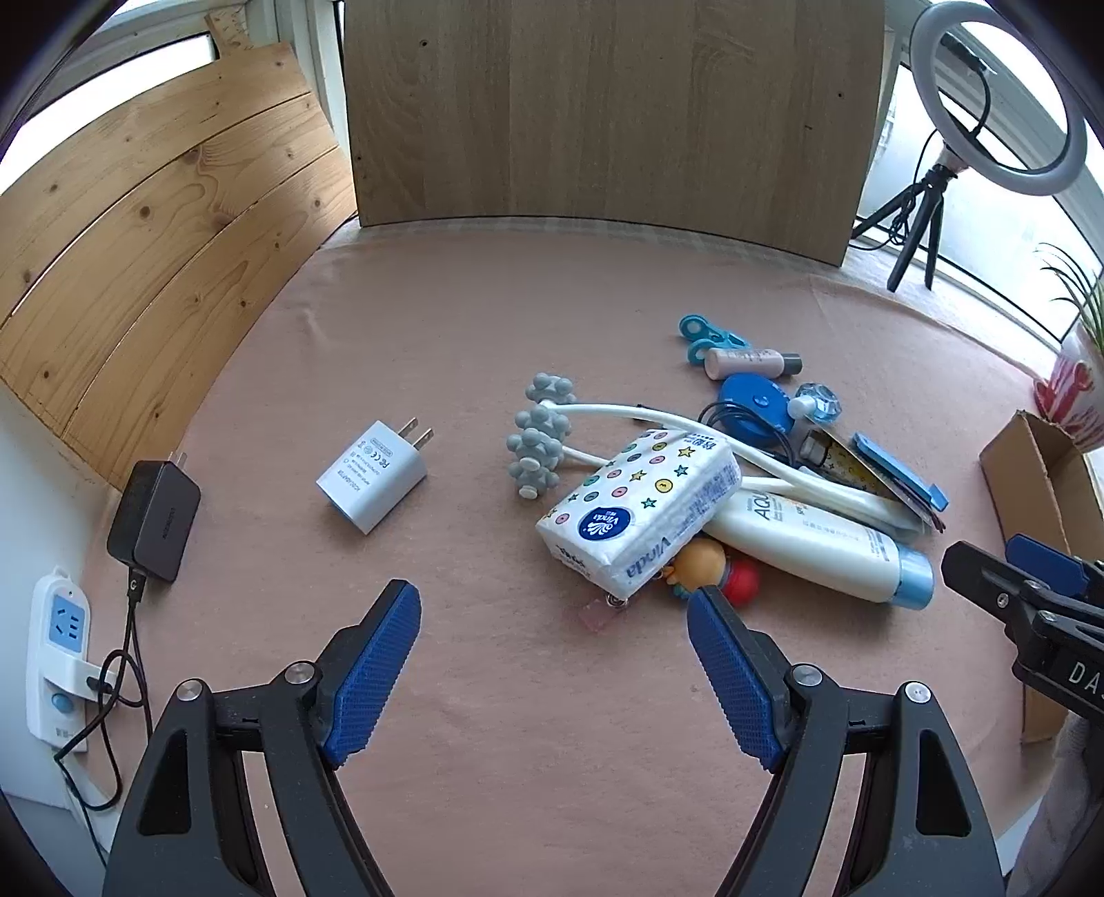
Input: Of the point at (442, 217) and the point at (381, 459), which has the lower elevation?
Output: The point at (442, 217).
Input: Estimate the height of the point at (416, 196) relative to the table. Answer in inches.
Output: 1.1 in.
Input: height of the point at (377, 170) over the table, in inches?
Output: 2.5 in.
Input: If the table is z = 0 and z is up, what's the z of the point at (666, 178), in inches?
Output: 2.0 in.
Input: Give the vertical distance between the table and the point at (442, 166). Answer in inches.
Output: 2.3 in.
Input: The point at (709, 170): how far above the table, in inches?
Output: 2.7 in.
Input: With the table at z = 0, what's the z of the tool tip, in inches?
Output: 2.1 in.
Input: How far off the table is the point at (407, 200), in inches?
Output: 0.9 in.
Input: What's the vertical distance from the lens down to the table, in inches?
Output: 7.2 in.
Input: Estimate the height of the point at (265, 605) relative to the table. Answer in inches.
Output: 0.0 in.
